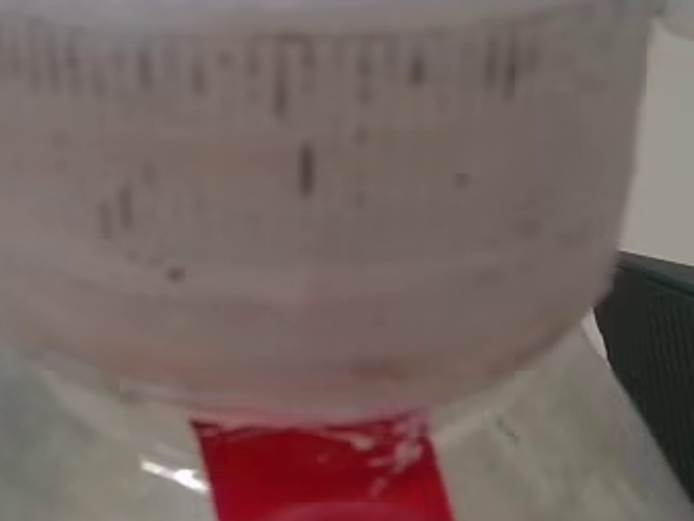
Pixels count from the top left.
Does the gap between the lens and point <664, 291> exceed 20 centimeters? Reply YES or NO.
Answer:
NO
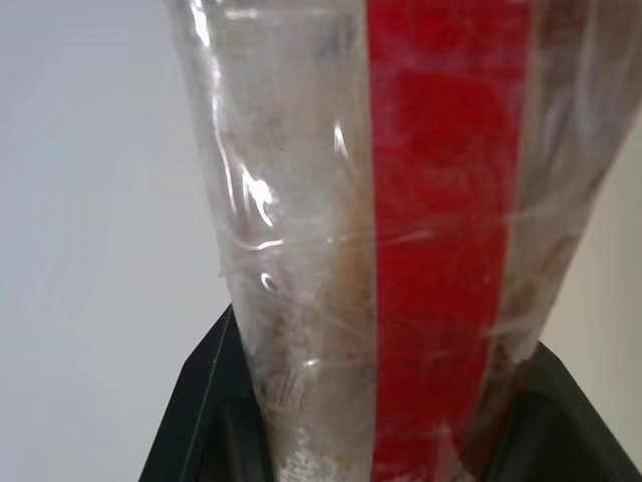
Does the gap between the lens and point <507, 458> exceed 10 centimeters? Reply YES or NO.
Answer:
NO
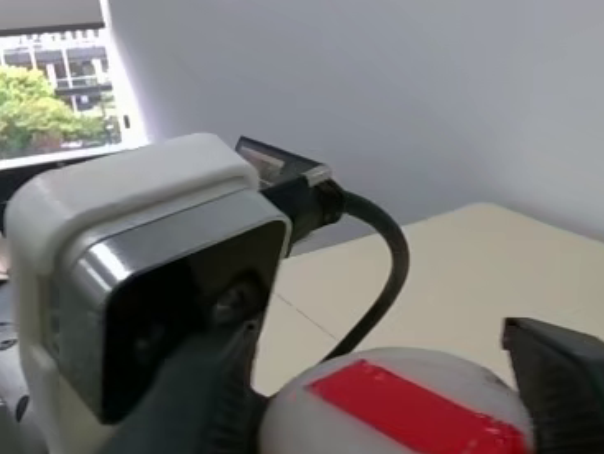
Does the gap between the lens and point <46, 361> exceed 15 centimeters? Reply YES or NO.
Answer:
NO
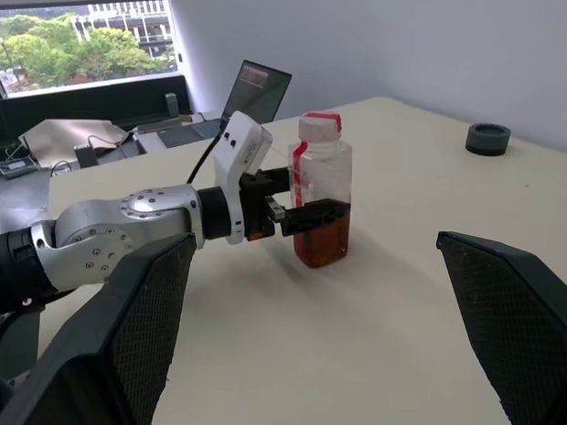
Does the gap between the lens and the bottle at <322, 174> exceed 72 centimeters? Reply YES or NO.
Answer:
NO
